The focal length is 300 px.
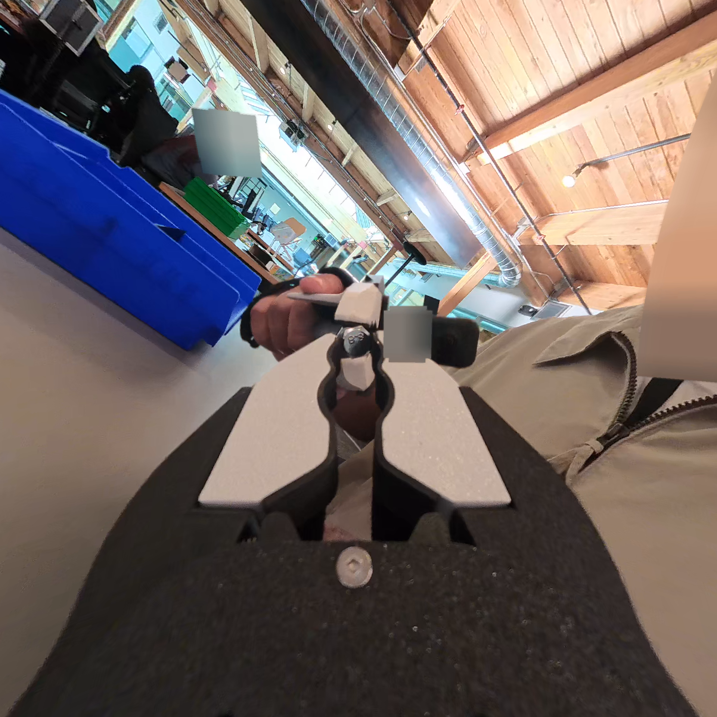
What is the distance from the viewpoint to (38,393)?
199mm

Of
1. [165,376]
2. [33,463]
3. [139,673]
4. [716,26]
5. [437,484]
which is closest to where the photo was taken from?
[139,673]

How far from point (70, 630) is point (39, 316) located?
1.017 ft

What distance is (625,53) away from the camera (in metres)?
2.09

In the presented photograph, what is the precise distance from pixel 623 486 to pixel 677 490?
26mm

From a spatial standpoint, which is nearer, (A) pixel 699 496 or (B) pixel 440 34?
(A) pixel 699 496

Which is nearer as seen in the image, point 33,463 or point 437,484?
point 437,484

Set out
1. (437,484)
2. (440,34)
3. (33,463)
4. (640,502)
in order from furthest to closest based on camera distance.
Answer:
(440,34) > (640,502) > (33,463) > (437,484)

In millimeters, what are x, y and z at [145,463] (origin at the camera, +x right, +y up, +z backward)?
(-152, -75, -214)

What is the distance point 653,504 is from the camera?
0.625 ft

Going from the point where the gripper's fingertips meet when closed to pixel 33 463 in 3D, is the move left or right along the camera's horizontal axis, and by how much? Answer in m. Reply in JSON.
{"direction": "left", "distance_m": 0.178}

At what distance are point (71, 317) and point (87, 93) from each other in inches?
150.26

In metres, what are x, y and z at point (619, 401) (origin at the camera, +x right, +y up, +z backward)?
(0.223, -0.036, -0.257)

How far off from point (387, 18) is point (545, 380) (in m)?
4.32

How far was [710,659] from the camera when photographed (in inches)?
5.38

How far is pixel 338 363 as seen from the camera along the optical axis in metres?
0.12

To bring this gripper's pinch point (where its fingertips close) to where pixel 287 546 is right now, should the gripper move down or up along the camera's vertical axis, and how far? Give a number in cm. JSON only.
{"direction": "down", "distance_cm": 4.2}

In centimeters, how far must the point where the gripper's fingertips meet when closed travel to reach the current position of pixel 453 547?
10.2

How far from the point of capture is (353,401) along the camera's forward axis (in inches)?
16.39

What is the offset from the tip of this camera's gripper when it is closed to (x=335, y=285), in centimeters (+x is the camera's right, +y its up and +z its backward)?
(-1.6, 4.3, -7.3)

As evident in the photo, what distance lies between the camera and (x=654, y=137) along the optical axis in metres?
2.35

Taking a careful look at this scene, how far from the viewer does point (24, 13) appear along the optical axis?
243.6 centimetres

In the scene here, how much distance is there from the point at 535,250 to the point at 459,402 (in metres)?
4.82

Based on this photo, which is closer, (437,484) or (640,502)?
(437,484)

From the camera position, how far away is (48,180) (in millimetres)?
288

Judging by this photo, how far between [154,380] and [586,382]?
419 mm

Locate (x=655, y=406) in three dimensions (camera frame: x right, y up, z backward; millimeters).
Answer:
(236, -38, -239)
